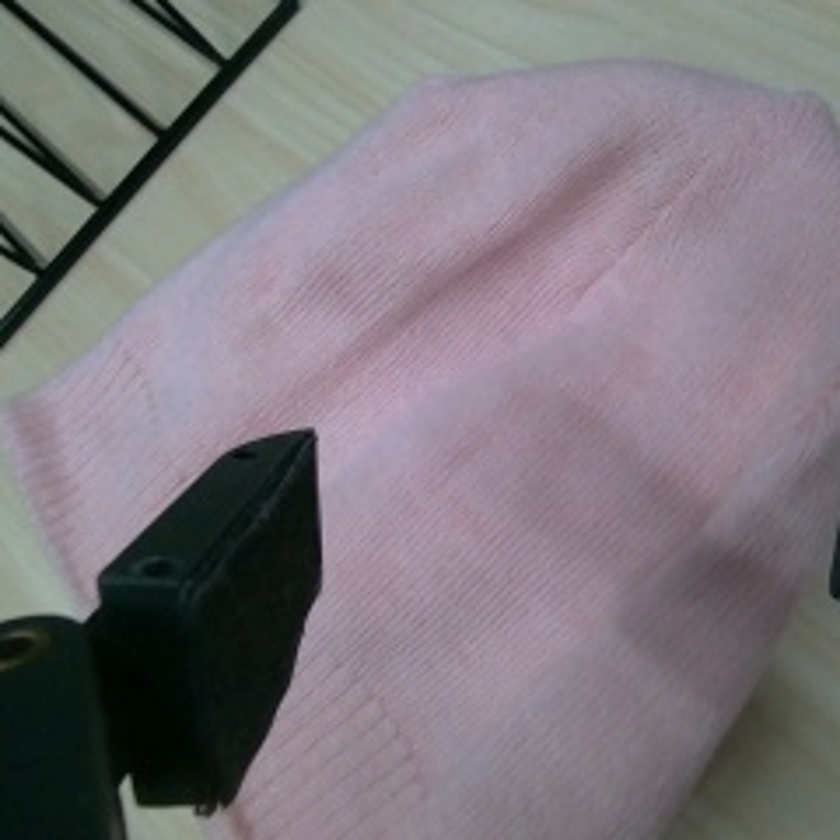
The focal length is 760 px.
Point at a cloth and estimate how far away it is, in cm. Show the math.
Pixel: (551, 302)
Endpoints: (339, 152), (696, 779)
Apparent size = sqrt((696 - 339)**2 + (779 - 152)**2) = 722 px
True size ~ 15.7 cm
Depth = focal length * true size / apparent size = 760 * 15.7 / 722 = 16.5 cm
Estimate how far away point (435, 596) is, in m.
0.166
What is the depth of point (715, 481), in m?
0.148
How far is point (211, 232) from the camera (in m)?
0.240
